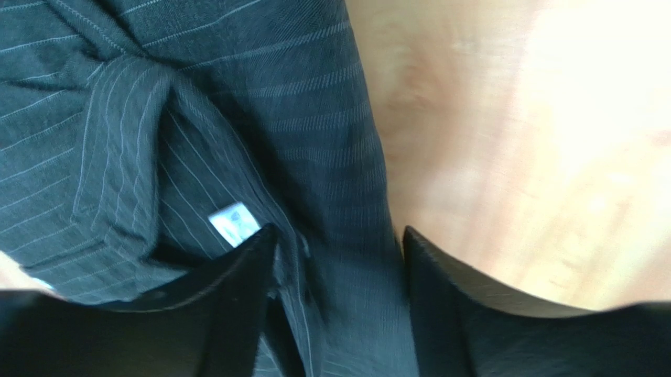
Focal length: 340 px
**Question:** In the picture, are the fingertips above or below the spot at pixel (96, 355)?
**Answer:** above

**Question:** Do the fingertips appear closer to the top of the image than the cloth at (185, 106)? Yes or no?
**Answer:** no

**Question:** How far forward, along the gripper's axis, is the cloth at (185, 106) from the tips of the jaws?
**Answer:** around 3 cm

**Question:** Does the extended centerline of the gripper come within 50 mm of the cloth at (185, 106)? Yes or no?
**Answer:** no

